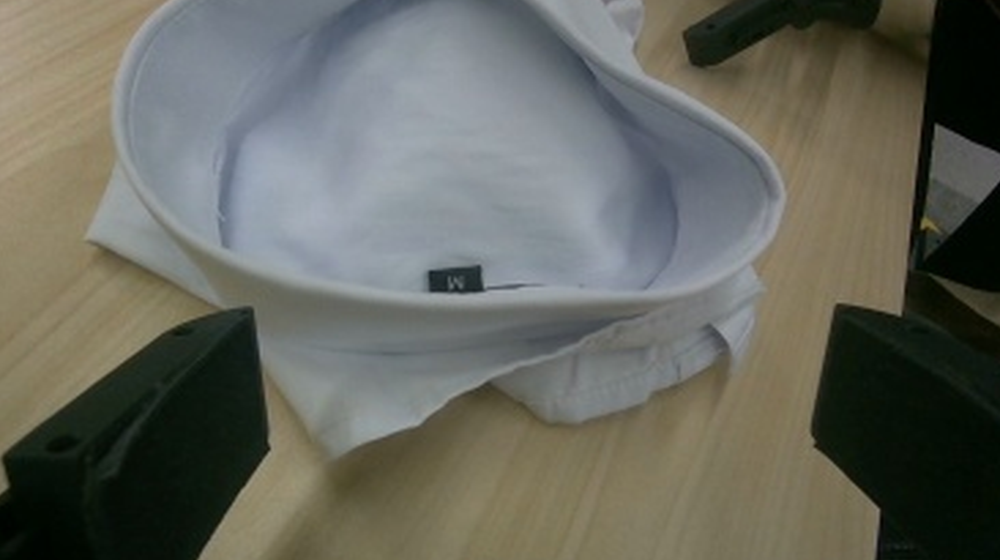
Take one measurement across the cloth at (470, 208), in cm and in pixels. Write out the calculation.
Physical size ~ 17.3 cm
Opposite edges: (99, 208), (780, 208)
Size in pixels = 780 - 99 = 681 px
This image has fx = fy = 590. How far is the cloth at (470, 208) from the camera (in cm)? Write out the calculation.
Depth = focal length * physical size / size in pixels = 590 * 17.3 / 681 = 15.0 cm
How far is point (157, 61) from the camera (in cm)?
13.7
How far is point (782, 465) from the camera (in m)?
0.179
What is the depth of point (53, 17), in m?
0.190
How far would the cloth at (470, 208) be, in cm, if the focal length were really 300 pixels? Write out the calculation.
Depth = focal length * physical size / size in pixels = 300 * 17.3 / 681 = 7.6 cm
